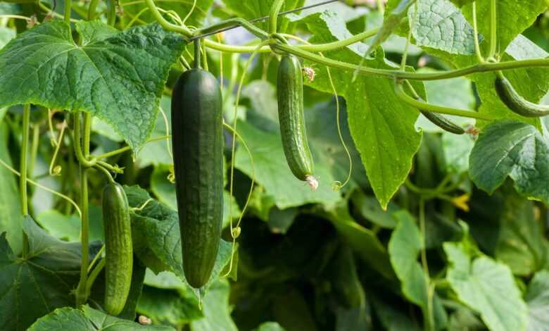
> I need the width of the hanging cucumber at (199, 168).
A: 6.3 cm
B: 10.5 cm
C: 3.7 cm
C
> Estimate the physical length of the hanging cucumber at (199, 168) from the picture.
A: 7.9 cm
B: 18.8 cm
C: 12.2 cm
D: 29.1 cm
B
